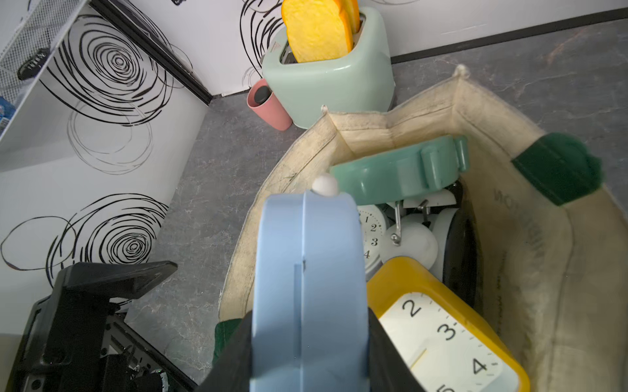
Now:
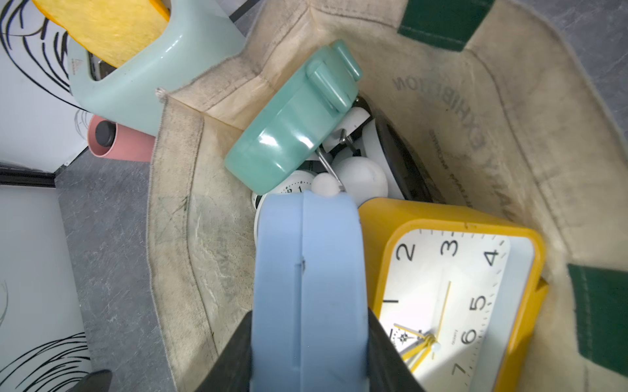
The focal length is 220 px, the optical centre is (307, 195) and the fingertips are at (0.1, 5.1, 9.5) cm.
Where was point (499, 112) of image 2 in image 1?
[561, 271]
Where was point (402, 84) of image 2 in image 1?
[500, 197]
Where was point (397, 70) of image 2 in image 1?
[501, 184]
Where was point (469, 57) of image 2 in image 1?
[563, 215]
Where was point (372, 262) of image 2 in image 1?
[381, 292]
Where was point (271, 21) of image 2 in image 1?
[418, 104]
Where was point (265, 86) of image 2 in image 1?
[387, 136]
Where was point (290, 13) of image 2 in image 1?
[435, 104]
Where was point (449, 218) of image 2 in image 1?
[461, 310]
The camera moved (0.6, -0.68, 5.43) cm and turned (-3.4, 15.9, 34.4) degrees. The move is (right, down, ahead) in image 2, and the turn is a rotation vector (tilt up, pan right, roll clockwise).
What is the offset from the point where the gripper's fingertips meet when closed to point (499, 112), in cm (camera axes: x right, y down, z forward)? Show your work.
In image 1: (561, 271)
Lens distortion: small
With the camera's turn undone = (561, 271) rotated by (3.4, -15.9, -34.4) degrees = (448, 136)
Shift in x = 448 - 499 = -51 px
Pixels from centre = 448 - 307 = 141 px
Depth = (focal length * move right - pixels from centre * move ahead) / shift = (220 * 0.6 - 141 * 5.43) / (-51) = (132 - 765.63) / (-51) = -633.63 / (-51) = 12.4 cm
Right of the camera ~ 10.9 cm
Down from the camera ~ -4.4 cm
Offset = (right, down, depth) - fingertips = (10.9, -4.4, 12.4) - (0.1, 5.1, 9.5) = (10.8, -9.5, 2.9) cm
Would closing now pinch that exact spot? no
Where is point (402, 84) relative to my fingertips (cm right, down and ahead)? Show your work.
In image 1: (500, 197)
Lens distortion: small, but non-square pixels can throw off triangulation
Depth ~ 18.5 cm
Right of the camera ~ 8.0 cm
Down from the camera ~ -8.7 cm
Offset = (right, down, depth) - fingertips = (8.0, -8.7, 18.5) - (0.1, 5.1, 9.5) = (7.9, -13.8, 9.0) cm
Would closing now pinch that exact spot? no
